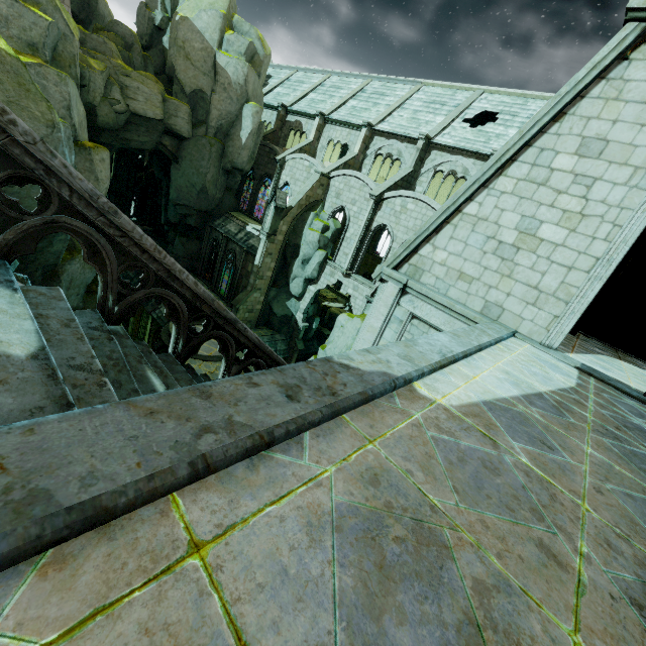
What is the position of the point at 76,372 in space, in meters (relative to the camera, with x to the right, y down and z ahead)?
(-1.64, 0.33, 2.15)

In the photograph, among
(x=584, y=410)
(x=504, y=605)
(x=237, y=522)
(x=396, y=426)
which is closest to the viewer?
(x=237, y=522)

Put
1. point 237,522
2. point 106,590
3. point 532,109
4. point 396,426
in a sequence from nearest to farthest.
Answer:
point 106,590
point 237,522
point 396,426
point 532,109

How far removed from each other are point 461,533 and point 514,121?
100ft

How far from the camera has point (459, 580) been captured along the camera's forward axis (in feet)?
4.78

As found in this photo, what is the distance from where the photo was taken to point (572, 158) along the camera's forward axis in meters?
6.55

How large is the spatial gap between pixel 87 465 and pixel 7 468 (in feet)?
0.75

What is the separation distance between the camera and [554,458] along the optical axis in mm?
2795

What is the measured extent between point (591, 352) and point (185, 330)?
10.6 m

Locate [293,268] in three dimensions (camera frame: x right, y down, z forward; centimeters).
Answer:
(-266, -483, 2888)

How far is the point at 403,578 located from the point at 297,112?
3976cm

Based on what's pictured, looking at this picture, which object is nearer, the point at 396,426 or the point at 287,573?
the point at 287,573

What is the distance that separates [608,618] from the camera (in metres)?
1.56

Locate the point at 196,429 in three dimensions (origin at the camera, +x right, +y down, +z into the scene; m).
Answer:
(-0.62, 0.52, 1.57)

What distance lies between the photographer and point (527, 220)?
711cm

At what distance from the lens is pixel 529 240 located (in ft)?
23.3

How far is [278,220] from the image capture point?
85.5 feet

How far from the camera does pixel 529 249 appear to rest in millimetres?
7105

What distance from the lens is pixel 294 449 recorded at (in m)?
1.80

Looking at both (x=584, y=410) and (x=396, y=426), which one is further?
(x=584, y=410)

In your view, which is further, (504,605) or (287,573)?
(504,605)

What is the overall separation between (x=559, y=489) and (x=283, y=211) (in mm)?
26137

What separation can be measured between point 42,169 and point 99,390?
1838mm
